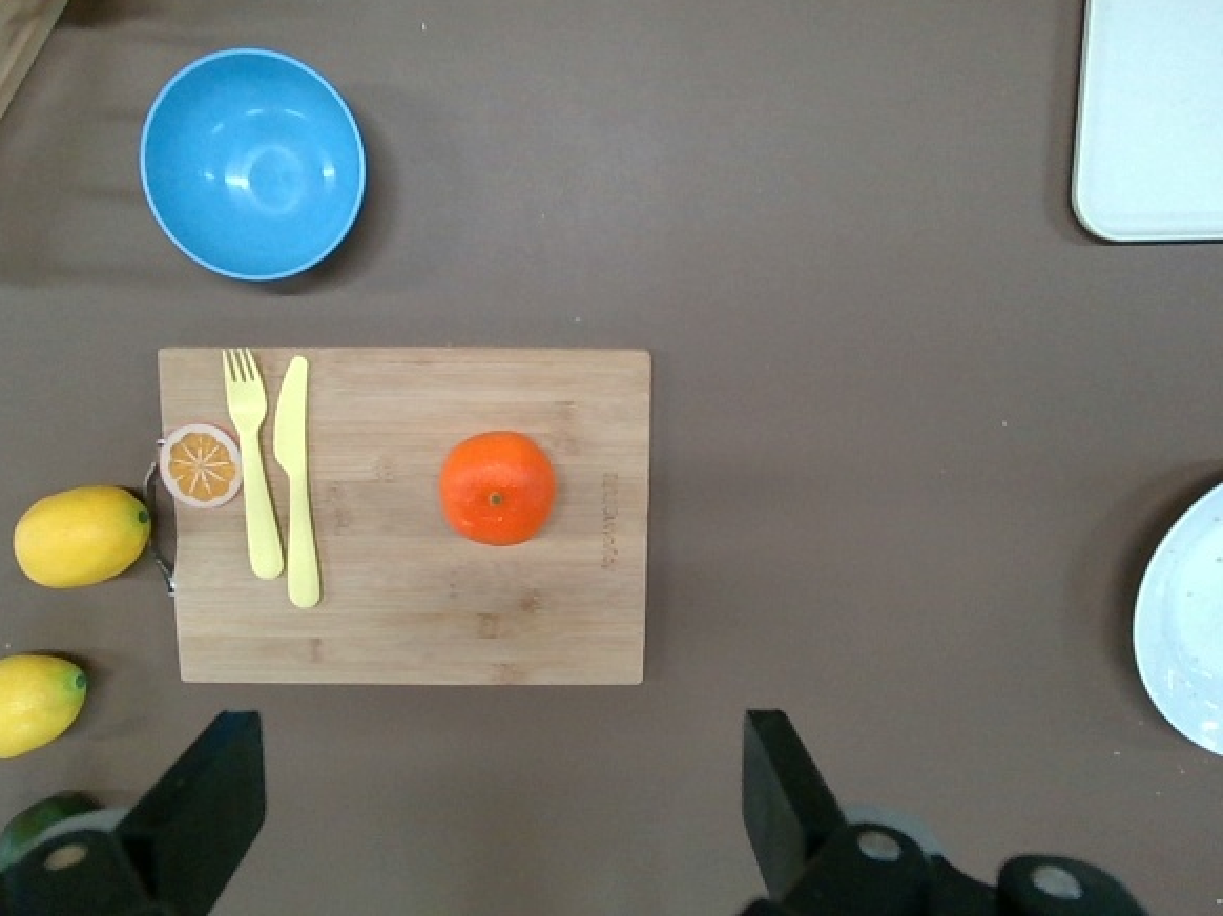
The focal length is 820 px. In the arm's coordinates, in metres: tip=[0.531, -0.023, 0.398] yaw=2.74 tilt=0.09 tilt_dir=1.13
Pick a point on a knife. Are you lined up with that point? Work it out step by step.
Knife: pixel (291, 410)
Going straight down, the gripper lands at: (544, 408)
Error right in the picture ~ -0.169 m
Error up in the picture ~ 0.002 m
Picture right, in the arm's axes = (cos(yaw), sin(yaw)) = (cos(2.74), sin(2.74)) = (-0.920, 0.391)
Picture up, in the arm's axes = (-sin(yaw), cos(yaw)) = (-0.391, -0.920)
Move = error right * picture right + error up * picture up = -0.169 * (-0.920, 0.391) + 0.002 * (-0.391, -0.920) = (0.155, -0.068) m
Goal = tip + move = (0.531, -0.023) + (0.155, -0.068) = (0.686, -0.091) m
Length of the move = sqrt(0.155**2 + (-0.068)**2) = 0.169 m
Lined up (within 0.02 m)? 0.169 >= 0.02, so no
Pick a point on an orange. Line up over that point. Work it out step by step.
Orange: pixel (496, 480)
Going straight down, the gripper lands at: (544, 408)
Error right in the picture ~ -0.029 m
Error up in the picture ~ -0.035 m
Picture right, in the arm's axes = (cos(yaw), sin(yaw)) = (cos(2.74), sin(2.74)) = (-0.920, 0.391)
Picture up, in the arm's axes = (-sin(yaw), cos(yaw)) = (-0.391, -0.920)
Move = error right * picture right + error up * picture up = -0.029 * (-0.920, 0.391) + (-0.035) * (-0.391, -0.920) = (0.040, 0.021) m
Goal = tip + move = (0.531, -0.023) + (0.040, 0.021) = (0.571, -0.002) m
Length of the move = sqrt(0.040**2 + 0.021**2) = 0.045 m
Lined up already (within 0.02 m)? 0.045 >= 0.02, so no
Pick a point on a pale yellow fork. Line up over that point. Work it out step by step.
Pale yellow fork: pixel (244, 389)
Going straight down, the gripper lands at: (544, 408)
Error right in the picture ~ -0.199 m
Error up in the picture ~ 0.018 m
Picture right, in the arm's axes = (cos(yaw), sin(yaw)) = (cos(2.74), sin(2.74)) = (-0.920, 0.391)
Picture up, in the arm's axes = (-sin(yaw), cos(yaw)) = (-0.391, -0.920)
Move = error right * picture right + error up * picture up = -0.199 * (-0.920, 0.391) + 0.018 * (-0.391, -0.920) = (0.176, -0.094) m
Goal = tip + move = (0.531, -0.023) + (0.176, -0.094) = (0.707, -0.117) m
Length of the move = sqrt(0.176**2 + (-0.094)**2) = 0.200 m
Lined up already (within 0.02 m)? 0.200 >= 0.02, so no
